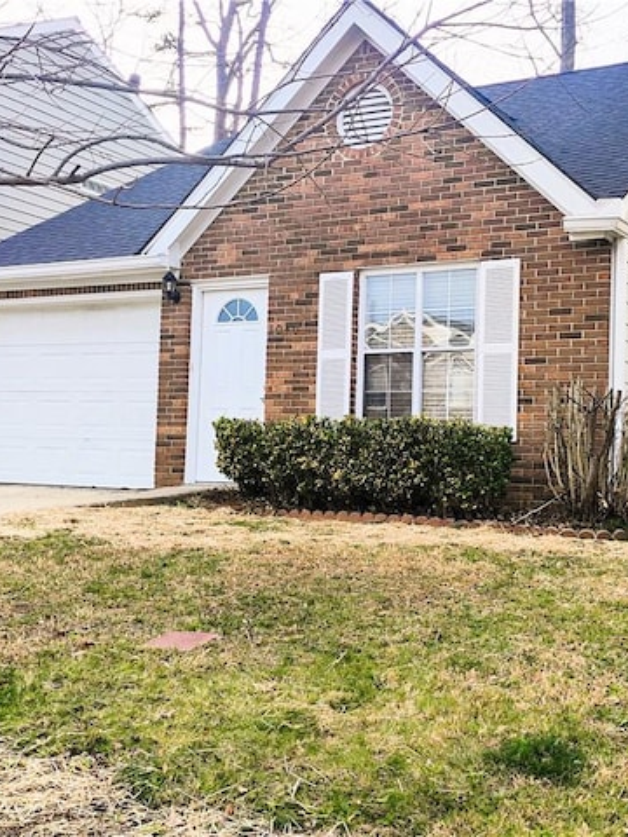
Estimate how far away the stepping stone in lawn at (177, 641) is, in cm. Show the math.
Edges: (148, 641), (215, 641)
True size: about 29.5 cm
Apparent size = 215 - 148 = 67 px
Focal length: about 950 px
Depth = focal length * true size / apparent size = 950 * 29.5 / 67 = 418.3 cm
